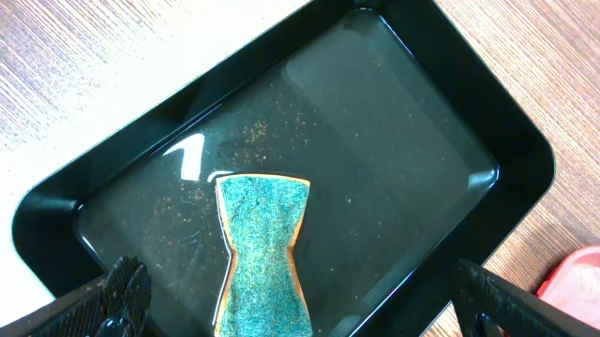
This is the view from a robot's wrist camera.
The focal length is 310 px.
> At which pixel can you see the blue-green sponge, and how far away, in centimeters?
column 262, row 248, 15.8 centimetres
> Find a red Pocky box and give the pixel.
not in frame
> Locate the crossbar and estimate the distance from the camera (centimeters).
crossbar not visible
